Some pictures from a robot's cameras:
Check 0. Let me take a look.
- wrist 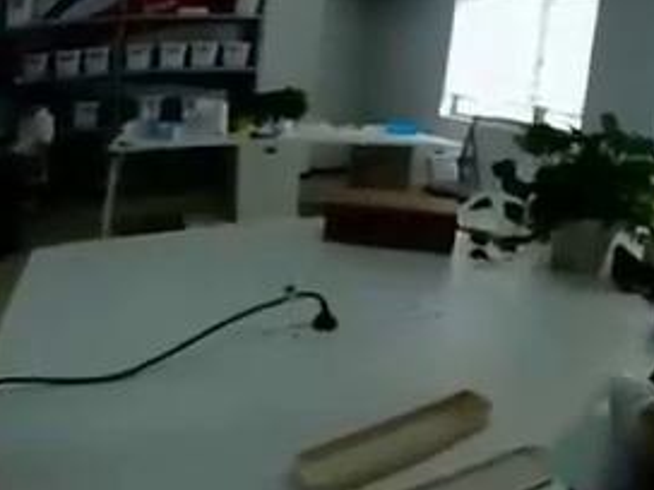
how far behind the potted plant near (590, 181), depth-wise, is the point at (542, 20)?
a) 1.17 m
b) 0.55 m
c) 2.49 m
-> c
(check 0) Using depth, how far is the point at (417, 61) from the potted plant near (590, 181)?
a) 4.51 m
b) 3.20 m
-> a
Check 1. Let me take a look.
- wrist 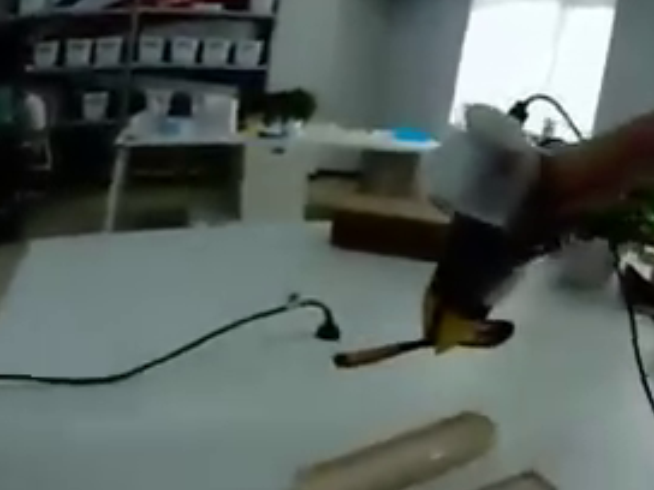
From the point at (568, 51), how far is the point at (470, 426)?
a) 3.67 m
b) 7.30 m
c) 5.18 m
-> a
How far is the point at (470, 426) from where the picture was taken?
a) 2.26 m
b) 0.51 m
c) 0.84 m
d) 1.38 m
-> b
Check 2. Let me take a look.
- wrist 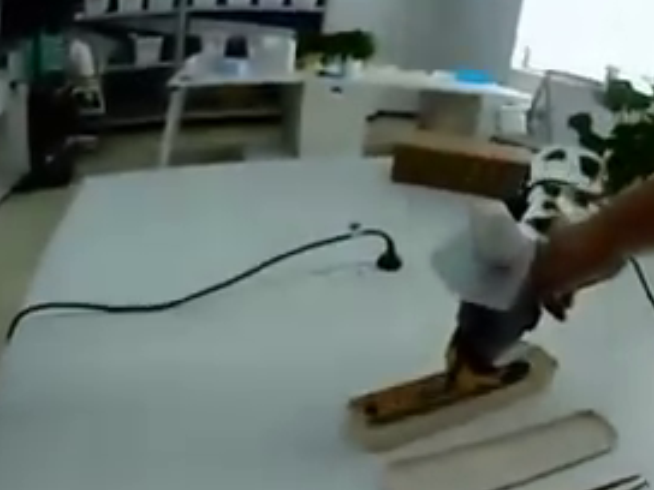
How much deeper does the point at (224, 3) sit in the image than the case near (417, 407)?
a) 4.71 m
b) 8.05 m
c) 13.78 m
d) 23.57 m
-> a
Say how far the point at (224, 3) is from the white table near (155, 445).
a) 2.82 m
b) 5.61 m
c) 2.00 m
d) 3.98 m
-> b
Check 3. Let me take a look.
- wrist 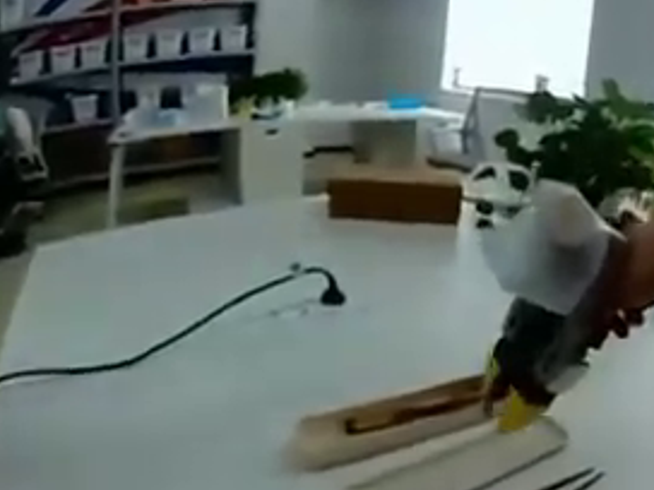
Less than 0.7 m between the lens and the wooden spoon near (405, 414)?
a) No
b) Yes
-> b
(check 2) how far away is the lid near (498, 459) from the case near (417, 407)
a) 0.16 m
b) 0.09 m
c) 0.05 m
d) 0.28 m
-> b
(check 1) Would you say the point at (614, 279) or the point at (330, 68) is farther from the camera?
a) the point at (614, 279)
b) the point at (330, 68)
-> b
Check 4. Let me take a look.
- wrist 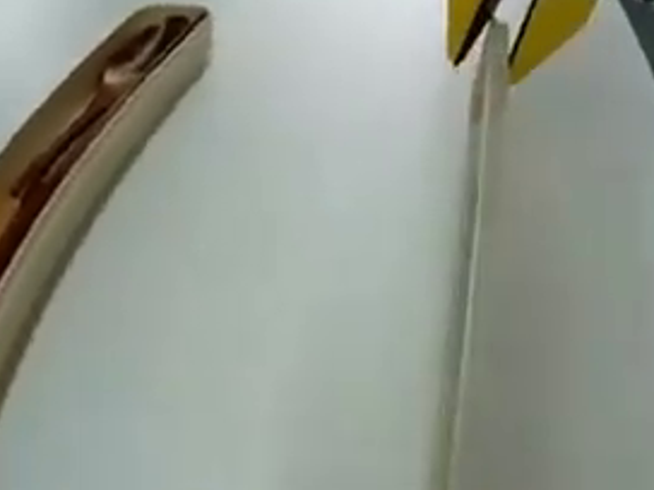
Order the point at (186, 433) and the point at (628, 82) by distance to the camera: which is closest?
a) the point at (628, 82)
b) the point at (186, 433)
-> b
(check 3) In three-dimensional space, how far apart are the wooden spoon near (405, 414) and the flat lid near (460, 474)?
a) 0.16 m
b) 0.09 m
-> b
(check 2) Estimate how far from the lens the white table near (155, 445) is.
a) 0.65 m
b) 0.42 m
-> b
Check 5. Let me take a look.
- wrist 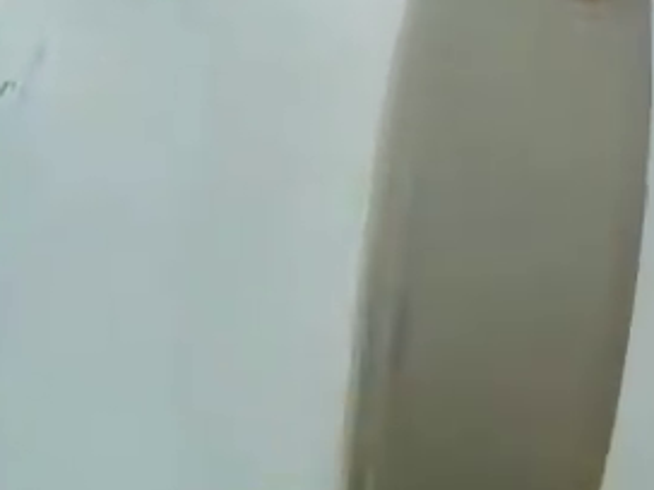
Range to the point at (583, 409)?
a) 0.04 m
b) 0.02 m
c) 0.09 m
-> c
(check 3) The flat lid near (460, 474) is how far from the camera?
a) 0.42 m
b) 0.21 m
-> a
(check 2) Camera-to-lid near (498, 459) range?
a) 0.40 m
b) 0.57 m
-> a
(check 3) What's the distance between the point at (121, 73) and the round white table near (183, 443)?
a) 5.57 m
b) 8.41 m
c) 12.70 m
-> a
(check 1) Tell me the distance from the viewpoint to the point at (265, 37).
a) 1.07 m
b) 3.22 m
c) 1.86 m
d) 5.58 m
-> d
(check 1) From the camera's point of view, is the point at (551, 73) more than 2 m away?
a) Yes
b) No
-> a
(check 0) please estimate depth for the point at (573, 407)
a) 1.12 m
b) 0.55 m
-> b
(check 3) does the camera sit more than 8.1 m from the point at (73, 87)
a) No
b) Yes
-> a
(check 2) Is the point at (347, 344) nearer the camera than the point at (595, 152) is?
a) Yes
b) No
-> a
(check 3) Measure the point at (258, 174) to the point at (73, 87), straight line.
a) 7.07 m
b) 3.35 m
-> b
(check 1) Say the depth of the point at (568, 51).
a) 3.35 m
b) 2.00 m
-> a
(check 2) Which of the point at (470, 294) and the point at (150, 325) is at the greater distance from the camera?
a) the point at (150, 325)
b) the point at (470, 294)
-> a
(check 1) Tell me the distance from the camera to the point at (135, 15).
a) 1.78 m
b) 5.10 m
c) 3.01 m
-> b
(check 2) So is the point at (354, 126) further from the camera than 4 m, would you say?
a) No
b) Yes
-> a
